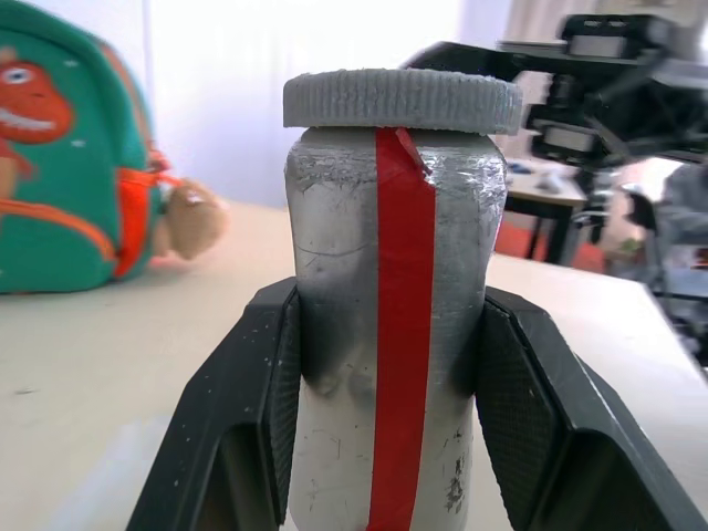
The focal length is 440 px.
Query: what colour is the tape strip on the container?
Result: Red
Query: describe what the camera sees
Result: A black two-jaw gripper is holding a silver container with a ridged grey cap and a strip of tape down its front, above a pale table with a cartoon-decorated children's backpack on the left and blurry black equipment in the background on the right.
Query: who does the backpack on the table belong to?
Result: Can't tell who owns the backpack from the photo.
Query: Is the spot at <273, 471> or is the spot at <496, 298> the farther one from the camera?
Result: The spot at <496, 298>.
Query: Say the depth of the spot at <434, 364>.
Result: 7.9 cm.
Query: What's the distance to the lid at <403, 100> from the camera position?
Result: 7.0 cm.
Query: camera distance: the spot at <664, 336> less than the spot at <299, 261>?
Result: No.
